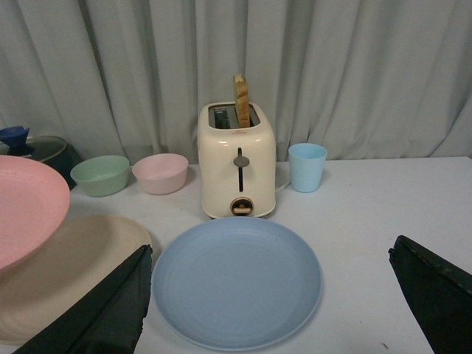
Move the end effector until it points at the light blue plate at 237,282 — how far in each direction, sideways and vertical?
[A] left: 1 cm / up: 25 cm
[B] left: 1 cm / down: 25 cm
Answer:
B
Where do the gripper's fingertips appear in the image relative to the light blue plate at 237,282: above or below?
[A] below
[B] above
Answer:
B
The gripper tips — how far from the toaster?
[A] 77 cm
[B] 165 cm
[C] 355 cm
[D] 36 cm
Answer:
D
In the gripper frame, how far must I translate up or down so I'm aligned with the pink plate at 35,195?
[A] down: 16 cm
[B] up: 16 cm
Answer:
A
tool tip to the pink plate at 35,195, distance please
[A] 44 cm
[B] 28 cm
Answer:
A
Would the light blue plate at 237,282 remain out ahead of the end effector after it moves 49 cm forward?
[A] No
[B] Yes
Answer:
A
